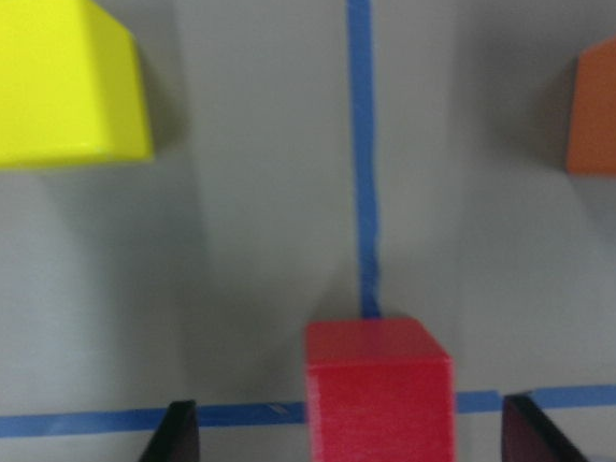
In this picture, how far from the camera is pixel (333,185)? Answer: about 205 millimeters
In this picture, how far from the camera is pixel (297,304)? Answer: about 211 millimeters
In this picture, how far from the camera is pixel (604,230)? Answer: about 211 millimeters
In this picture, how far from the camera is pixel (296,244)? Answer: about 208 millimeters
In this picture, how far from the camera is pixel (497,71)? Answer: about 201 millimeters
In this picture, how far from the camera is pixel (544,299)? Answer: about 214 millimeters
